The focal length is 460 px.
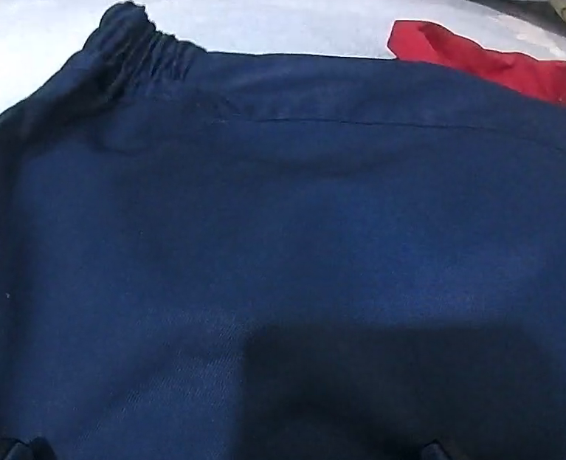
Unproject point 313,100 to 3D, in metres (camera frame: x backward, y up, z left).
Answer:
(-0.191, 0.056, -0.014)

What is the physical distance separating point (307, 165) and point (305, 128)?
2.4 cm

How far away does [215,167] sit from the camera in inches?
5.95

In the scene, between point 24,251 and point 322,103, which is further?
point 322,103

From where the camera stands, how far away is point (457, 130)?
0.175 m

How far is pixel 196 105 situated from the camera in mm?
181

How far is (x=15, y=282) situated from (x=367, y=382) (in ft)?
0.336

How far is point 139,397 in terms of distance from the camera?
99mm

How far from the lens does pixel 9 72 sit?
246 millimetres

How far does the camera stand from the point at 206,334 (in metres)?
0.109

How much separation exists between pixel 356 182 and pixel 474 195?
43 millimetres

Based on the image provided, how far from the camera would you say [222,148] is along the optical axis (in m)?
0.160

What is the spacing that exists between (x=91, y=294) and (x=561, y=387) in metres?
0.139

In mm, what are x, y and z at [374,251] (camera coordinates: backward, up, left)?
(-131, -6, -27)

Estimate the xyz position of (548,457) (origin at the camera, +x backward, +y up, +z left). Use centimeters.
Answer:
(-9.9, -5.8, -7.7)

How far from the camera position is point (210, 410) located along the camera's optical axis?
9.8cm

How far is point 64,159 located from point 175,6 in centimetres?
23.3

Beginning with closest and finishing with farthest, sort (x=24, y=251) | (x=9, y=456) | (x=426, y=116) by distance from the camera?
(x=9, y=456), (x=24, y=251), (x=426, y=116)

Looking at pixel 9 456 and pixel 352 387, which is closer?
pixel 9 456

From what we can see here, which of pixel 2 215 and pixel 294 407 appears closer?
pixel 294 407

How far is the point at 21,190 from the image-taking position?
0.448ft

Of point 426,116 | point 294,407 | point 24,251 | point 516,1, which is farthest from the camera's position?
point 516,1

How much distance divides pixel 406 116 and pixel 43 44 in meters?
0.251
